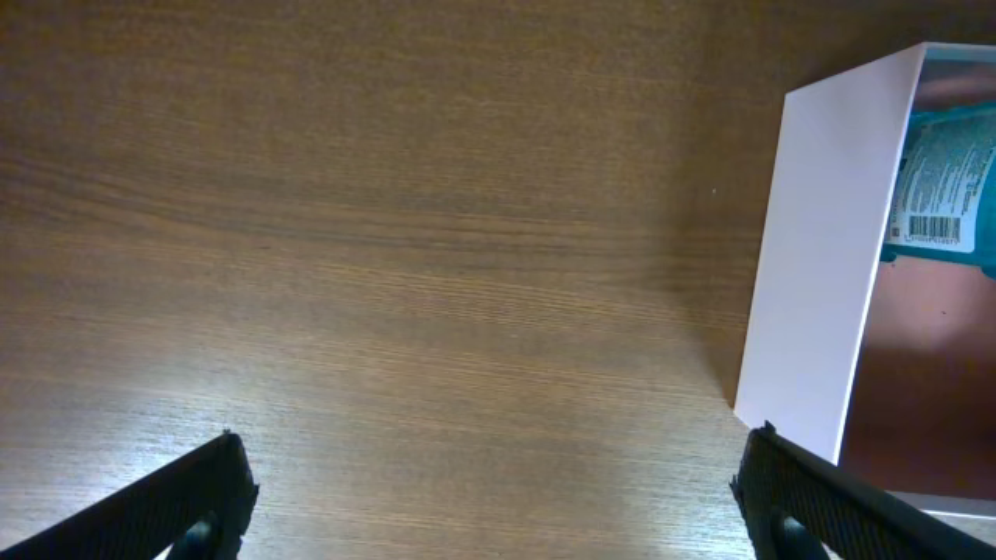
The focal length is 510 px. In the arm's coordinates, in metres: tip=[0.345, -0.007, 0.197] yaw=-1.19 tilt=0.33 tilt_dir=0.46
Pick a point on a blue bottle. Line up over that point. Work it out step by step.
Blue bottle: pixel (942, 212)
Going straight down, the gripper lands at: (507, 292)
Gap right in the image ≈ 0.180 m
Gap up in the image ≈ 0.049 m
Image right, in the arm's axes = (cos(yaw), sin(yaw)) = (cos(-1.19), sin(-1.19)) = (0.372, -0.928)
Image up, in the arm's axes = (-sin(yaw), cos(yaw)) = (0.928, 0.372)
Move = gap right × image right + gap up × image up = 0.180 × (0.372, -0.928) + 0.049 × (0.928, 0.372) = (0.112, -0.149) m
New position = tip + move = (0.345, -0.007) + (0.112, -0.149) = (0.457, -0.156) m
Distance to move = √(0.112² + (-0.149)²) = 0.186 m
Already lined up (within 0.02 m)? 0.186 ≥ 0.02, so no
